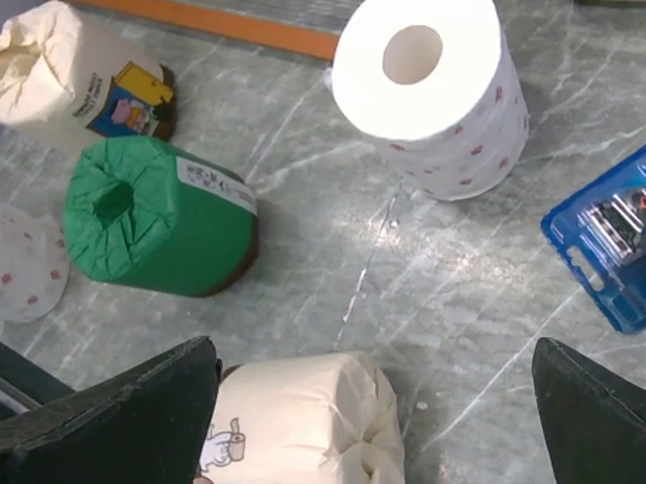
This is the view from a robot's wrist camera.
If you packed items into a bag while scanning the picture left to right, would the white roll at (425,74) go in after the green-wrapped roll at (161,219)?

yes

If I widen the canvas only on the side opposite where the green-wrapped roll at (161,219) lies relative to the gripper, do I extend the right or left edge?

right

